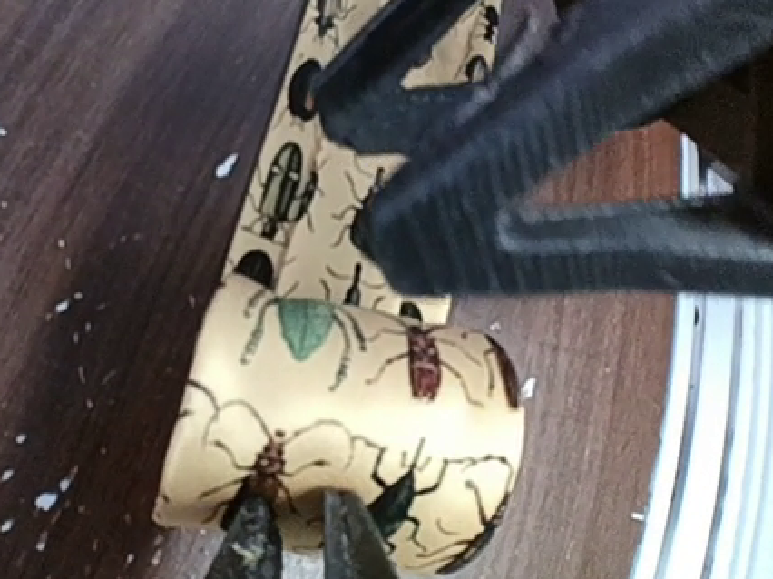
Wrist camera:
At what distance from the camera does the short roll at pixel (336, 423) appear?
8.8 centimeters.
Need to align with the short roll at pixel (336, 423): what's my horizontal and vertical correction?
0.5 centimeters right and 2.0 centimeters up.
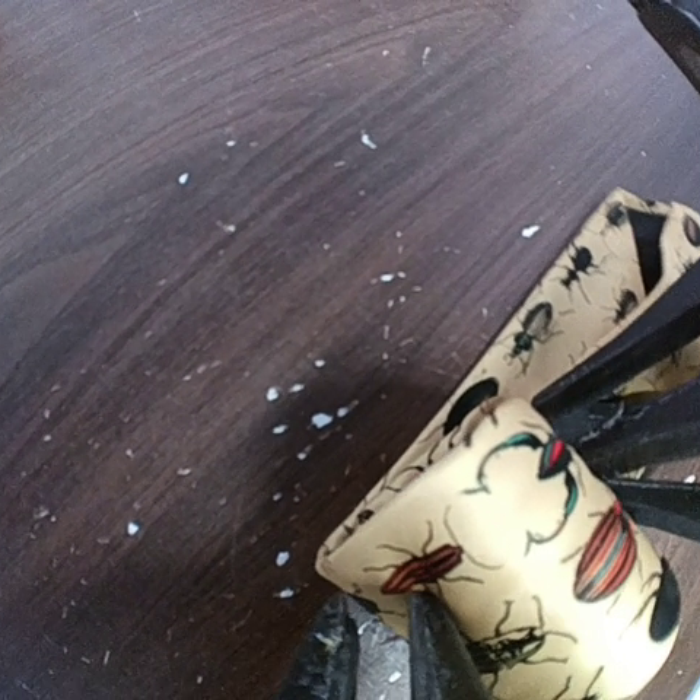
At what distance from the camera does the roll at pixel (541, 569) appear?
7.4 centimeters.
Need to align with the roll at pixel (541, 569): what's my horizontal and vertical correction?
2.6 centimeters right and 2.4 centimeters up.
